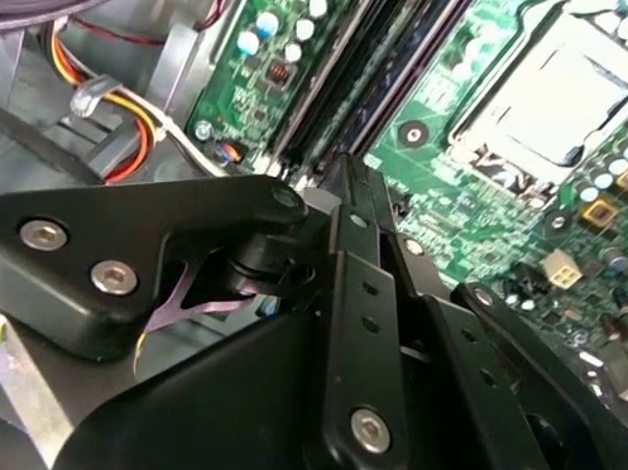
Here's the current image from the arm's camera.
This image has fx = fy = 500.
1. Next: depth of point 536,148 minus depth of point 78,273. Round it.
approximately 5 in
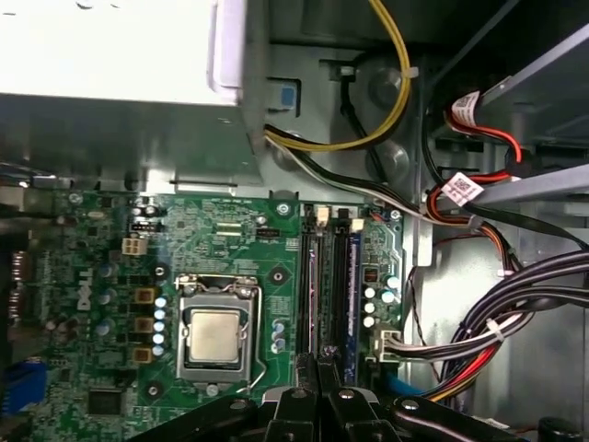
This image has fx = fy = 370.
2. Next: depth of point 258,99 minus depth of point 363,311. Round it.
approximately -3 in
